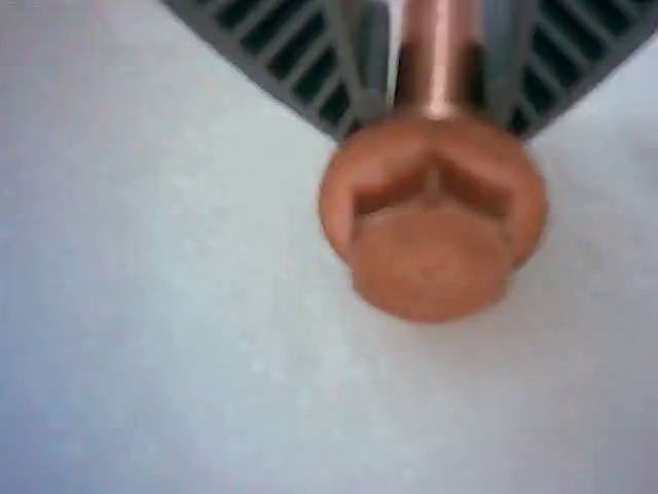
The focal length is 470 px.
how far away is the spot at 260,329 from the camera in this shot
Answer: The spot at 260,329 appears at a camera distance of 5.9 in.
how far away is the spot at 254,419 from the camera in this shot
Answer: The spot at 254,419 appears at a camera distance of 7.8 in.
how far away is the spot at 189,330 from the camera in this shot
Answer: The spot at 189,330 appears at a camera distance of 5.8 in.
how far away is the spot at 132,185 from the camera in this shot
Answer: The spot at 132,185 appears at a camera distance of 4.1 in.
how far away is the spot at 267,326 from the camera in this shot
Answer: The spot at 267,326 appears at a camera distance of 5.8 in.
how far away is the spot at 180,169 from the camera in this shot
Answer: The spot at 180,169 appears at a camera distance of 4.0 in.
